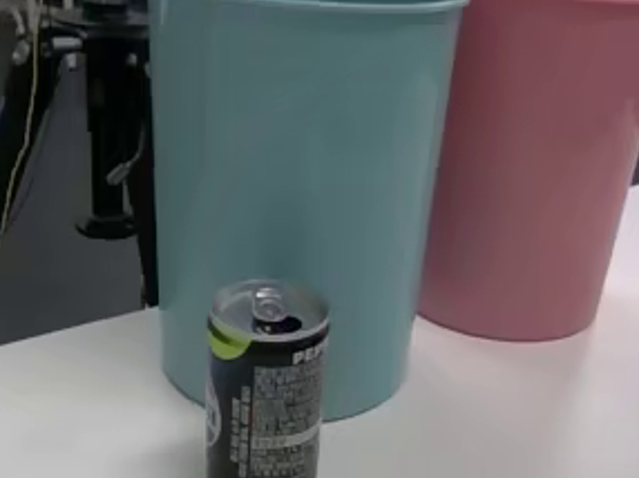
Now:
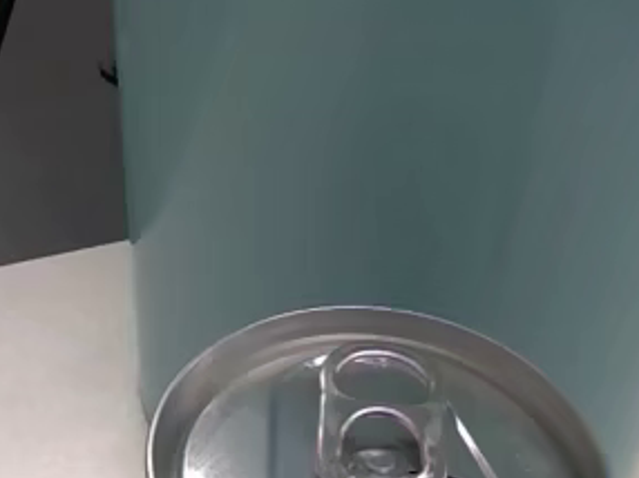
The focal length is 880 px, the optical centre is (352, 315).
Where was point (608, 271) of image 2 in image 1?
[350, 276]
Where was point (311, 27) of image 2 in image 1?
[239, 201]
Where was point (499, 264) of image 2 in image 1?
[310, 275]
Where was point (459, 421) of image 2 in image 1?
[291, 304]
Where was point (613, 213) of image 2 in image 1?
[346, 254]
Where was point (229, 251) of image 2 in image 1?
[213, 282]
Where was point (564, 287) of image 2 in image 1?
[335, 282]
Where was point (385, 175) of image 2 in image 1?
[267, 246]
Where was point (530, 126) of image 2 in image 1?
[311, 226]
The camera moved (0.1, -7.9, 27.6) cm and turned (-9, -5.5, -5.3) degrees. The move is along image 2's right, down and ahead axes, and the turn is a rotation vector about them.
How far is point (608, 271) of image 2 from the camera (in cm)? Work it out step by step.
Same point in image 1: (350, 276)
Lens distortion: small
Corrected for the turn = (350, 276) rotated by (9, 5.5, 5.3) degrees = (446, 139)
Disparity in x = 446 - 608 = -162 px
Pixels from centre = 446 - 352 = 94 px
Depth = (focal length * move right - pixels from centre * move ahead) / disparity = (880 * 0.1 - 94 * 27.6) / (-162) = (88 - 2594.4) / (-162) = -2506.4 / (-162) = 15.5 cm
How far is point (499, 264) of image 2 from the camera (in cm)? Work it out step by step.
Same point in image 1: (310, 275)
Lens distortion: small
Corrected for the turn = (310, 275) rotated by (9, 5.5, 5.3) degrees = (405, 135)
Disparity in y = 135 - 264 = -129 px
Pixels from centre = 135 - 315 = -180 px
Depth = (focal length * move down - pixels from centre * move ahead) / disparity = (880 * (-7.9) - (-180) * 27.6) / (-129) = (-6952 - (-4968)) / (-129) = -1984 / (-129) = 15.4 cm
